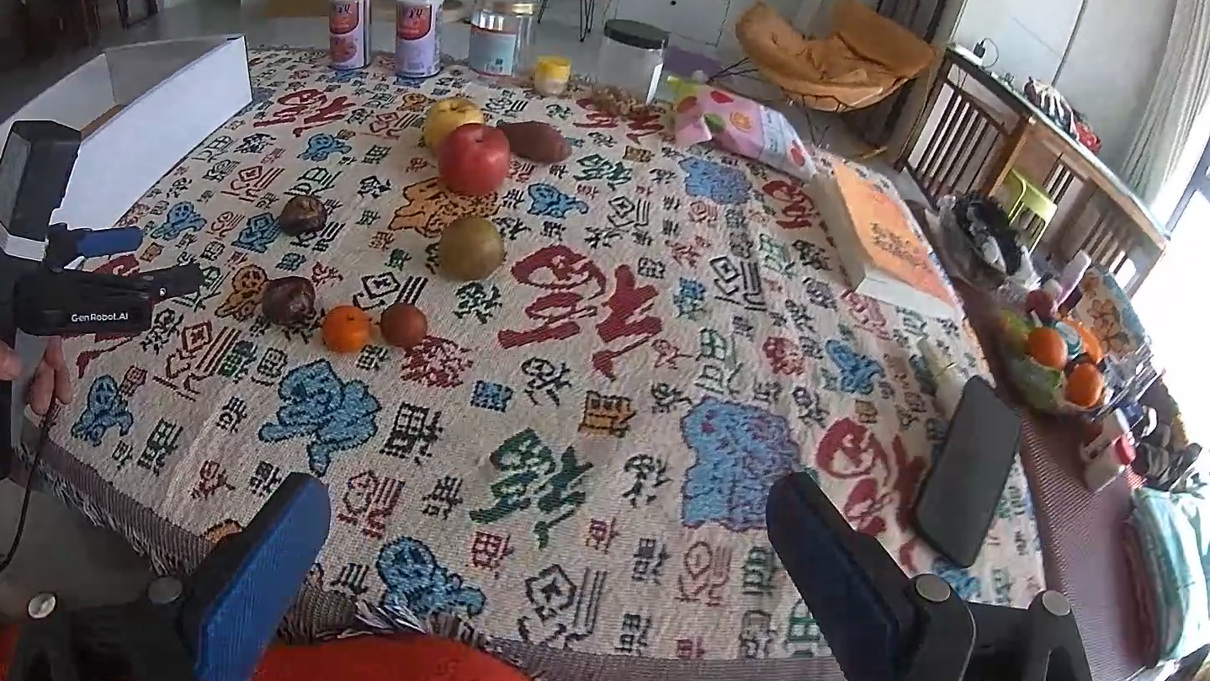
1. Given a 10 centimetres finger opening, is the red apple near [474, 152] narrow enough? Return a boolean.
True
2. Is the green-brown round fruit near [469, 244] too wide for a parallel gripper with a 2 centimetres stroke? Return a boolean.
True
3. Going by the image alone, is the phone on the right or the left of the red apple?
right
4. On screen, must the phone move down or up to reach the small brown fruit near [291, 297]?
up
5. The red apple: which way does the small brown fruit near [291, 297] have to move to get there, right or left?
right
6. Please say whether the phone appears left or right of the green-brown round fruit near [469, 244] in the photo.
right
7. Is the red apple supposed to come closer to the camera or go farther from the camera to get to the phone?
closer
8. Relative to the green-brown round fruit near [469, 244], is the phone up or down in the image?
down
